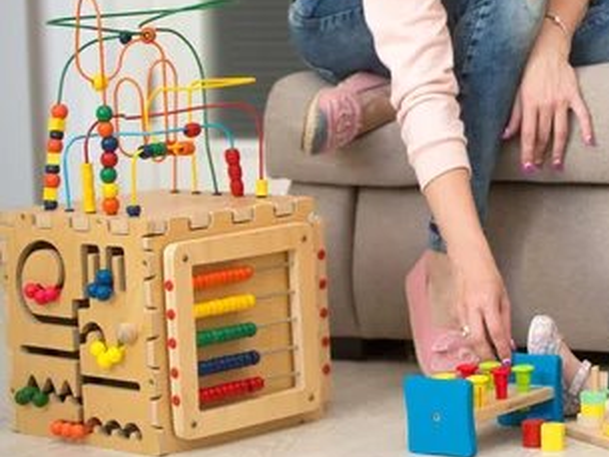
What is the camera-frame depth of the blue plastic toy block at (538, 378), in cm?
384.6
